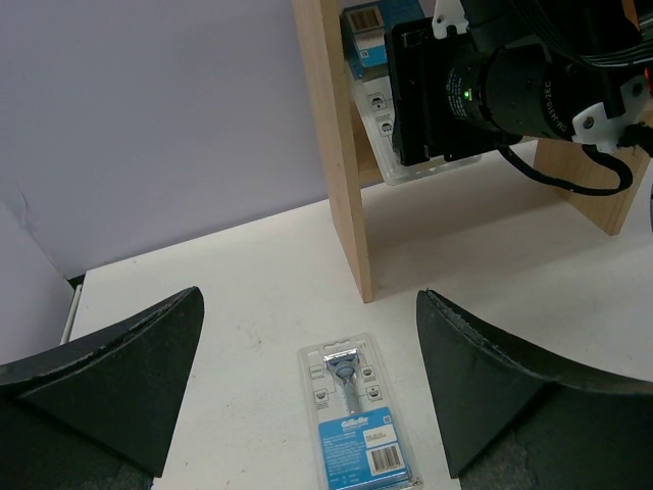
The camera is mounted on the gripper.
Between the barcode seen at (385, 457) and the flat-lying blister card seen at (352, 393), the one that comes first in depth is the barcode.
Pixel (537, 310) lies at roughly 20.5 in from the camera.
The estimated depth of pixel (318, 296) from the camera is 23.6 in.
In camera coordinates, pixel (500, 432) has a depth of 3.1 in.
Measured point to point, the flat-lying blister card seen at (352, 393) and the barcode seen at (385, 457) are 3.5 in apart.
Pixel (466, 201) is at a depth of 27.8 in.
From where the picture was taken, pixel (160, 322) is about 4.4 in away.
